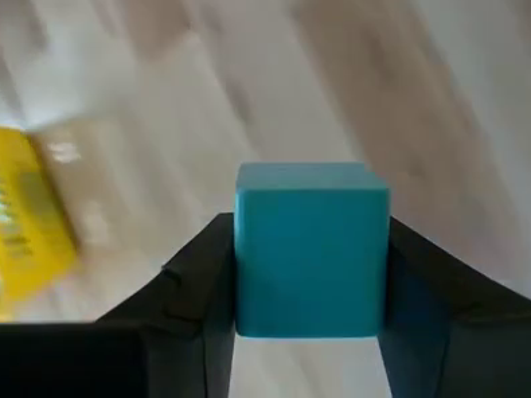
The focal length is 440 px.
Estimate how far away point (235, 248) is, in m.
0.083
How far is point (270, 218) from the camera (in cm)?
8.0
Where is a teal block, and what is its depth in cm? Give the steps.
Location: (312, 207)
Edges: (235, 250), (387, 250)
Apparent size = 387 − 235 = 152 px
Physical size ≈ 2.9 cm
Depth = focal length × physical size / apparent size = 440 × 2.9 / 152 = 8.4 cm
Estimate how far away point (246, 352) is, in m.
0.220
